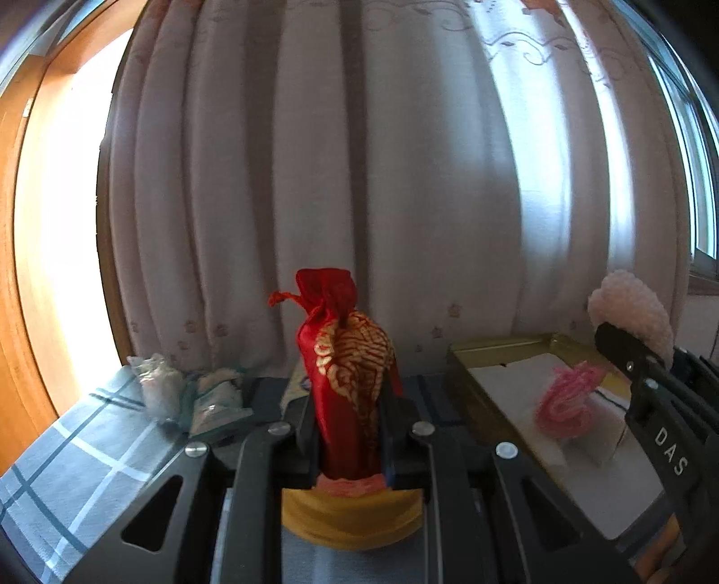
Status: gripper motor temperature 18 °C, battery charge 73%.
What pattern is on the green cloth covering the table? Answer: The cloth is blue rather than green, and it has a plaid pattern with pale and dark lines.
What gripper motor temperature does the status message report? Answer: 18 °C
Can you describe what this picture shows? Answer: A dark gripper holds a shiny red pouch with a gold design above a table with a checked cloth, with a box, small wrapped packets and a long curtain behind.
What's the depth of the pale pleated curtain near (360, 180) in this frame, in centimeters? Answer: 28.3 cm
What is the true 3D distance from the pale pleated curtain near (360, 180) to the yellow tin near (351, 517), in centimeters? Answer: 30.4 cm
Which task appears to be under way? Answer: Moving a small pouch with a gripper
